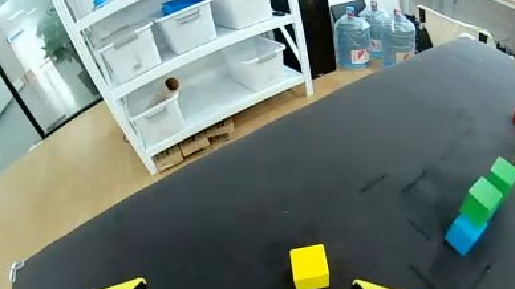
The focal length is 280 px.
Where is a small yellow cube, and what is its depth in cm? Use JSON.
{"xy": [311, 268], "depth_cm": 21.9}
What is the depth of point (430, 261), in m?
0.216
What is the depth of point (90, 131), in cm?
216.5
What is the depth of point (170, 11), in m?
1.198
